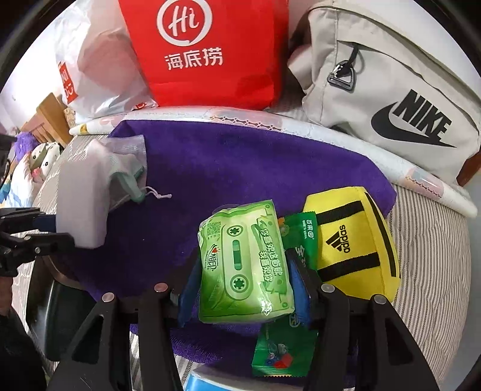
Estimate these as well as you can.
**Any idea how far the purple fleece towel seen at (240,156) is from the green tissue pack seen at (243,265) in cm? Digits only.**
13.1

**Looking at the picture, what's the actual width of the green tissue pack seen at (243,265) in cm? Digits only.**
4.9

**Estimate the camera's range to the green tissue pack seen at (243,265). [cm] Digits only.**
9.6

